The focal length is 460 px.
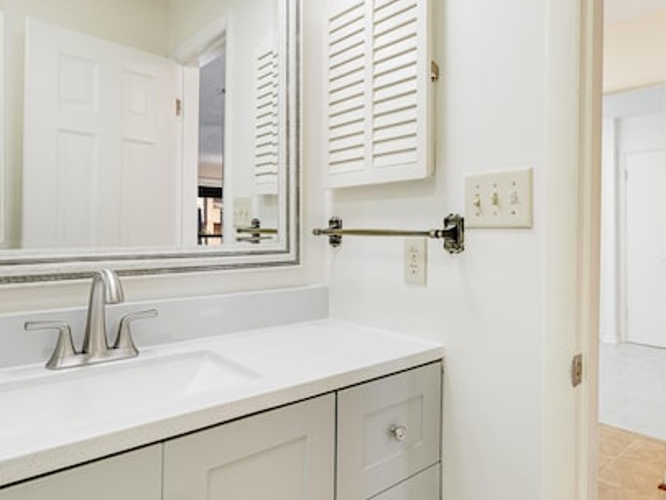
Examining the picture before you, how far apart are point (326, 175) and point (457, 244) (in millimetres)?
529

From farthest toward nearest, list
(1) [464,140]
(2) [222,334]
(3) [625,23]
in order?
(3) [625,23] → (2) [222,334] → (1) [464,140]

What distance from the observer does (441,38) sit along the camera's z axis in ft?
3.87

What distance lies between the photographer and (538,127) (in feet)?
3.15

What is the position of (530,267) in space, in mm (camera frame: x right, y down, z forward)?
(441, 39, 978)

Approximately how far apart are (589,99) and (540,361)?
56cm

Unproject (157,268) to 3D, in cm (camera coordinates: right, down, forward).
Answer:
(-45, 5, 131)

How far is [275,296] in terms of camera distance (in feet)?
4.82

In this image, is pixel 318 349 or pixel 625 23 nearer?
pixel 318 349

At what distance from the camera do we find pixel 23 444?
0.71 metres

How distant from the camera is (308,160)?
158 cm

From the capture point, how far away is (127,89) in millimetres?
1290

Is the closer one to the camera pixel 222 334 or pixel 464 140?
pixel 464 140

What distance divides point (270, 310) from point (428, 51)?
2.82ft

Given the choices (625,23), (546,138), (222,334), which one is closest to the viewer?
(546,138)

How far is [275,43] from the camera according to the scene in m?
1.51

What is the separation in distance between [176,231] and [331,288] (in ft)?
1.66

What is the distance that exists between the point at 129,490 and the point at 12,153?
810mm

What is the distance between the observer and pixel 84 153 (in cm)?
124

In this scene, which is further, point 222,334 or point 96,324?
point 222,334

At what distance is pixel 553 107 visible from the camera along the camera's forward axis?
35.7 inches

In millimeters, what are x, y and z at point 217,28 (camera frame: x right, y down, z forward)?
(-324, -646, 1429)

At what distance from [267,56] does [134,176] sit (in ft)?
1.83
